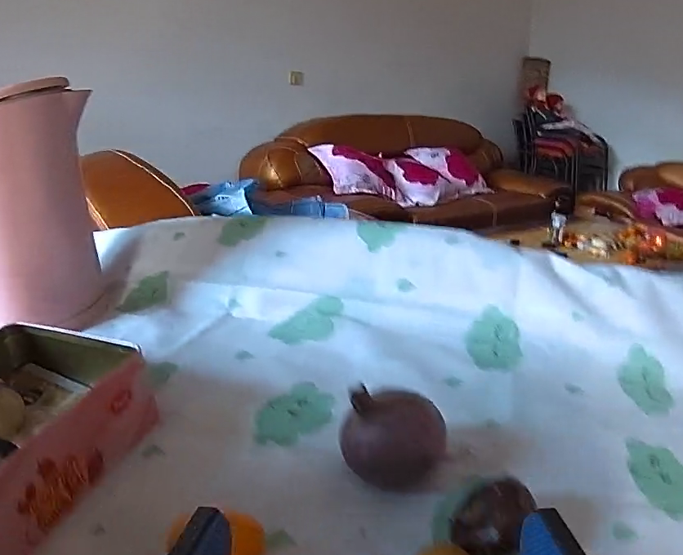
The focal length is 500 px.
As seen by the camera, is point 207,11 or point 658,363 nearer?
point 658,363

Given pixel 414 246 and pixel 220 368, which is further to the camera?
pixel 414 246

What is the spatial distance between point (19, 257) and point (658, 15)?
4.606m

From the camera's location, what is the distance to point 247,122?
110.02 inches

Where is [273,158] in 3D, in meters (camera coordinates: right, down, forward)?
(-0.365, -0.647, 2.640)

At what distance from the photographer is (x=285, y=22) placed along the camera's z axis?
2763mm

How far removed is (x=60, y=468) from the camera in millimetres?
206

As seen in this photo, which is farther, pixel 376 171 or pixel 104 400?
pixel 376 171

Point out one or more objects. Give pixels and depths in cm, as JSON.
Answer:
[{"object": "purple passion fruit", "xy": [393, 438], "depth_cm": 21.4}]

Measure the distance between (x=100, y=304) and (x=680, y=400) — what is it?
0.506 metres

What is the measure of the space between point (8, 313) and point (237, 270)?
21.8cm

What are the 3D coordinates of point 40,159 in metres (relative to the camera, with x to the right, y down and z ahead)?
(-0.252, -0.112, 0.363)

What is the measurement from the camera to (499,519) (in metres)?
0.172

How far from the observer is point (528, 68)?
4266mm

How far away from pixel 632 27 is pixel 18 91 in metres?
4.566

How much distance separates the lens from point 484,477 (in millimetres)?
235

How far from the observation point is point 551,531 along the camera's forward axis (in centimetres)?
8.5

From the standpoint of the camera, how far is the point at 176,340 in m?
0.382
